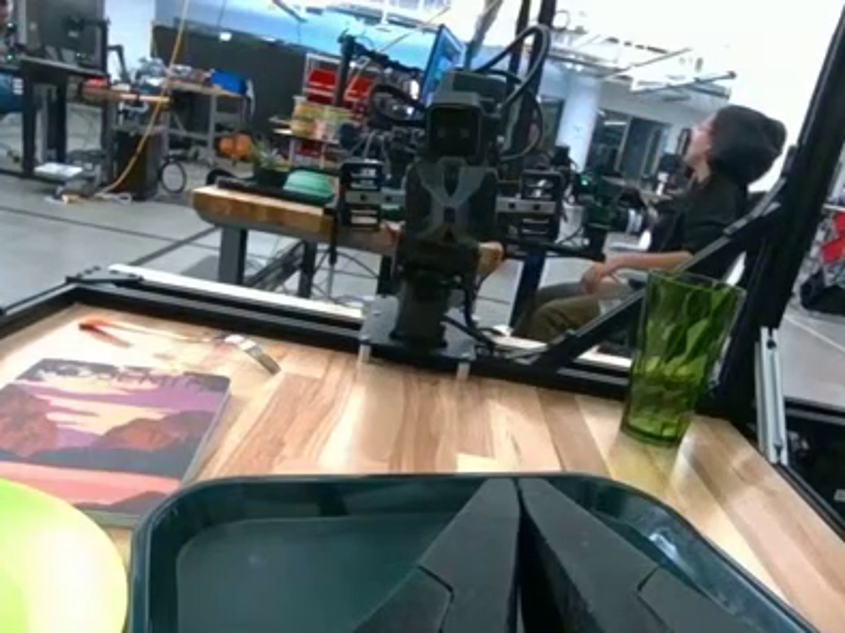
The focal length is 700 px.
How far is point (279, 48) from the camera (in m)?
4.941
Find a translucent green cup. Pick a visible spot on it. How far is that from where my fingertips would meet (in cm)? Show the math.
Where the fingertips would meet: at (523, 513), depth ≈ 11.0 cm
Translucent green cup: at (691, 301), depth ≈ 64.6 cm
Ahead = object depth − fingertip depth = 64.6 − 11.0 = 53.6 cm
Right of the fingertips ≈ 20.6 cm
Down from the fingertips ≈ -10.3 cm
Total distance = √(ahead² + right² + down²) = √(53.6² + 20.6² + (-10.3)²) = 58.3 cm
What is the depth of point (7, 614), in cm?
31.6
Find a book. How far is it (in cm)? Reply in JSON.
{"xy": [91, 430], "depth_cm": 47.7}
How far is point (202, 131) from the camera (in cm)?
519.8
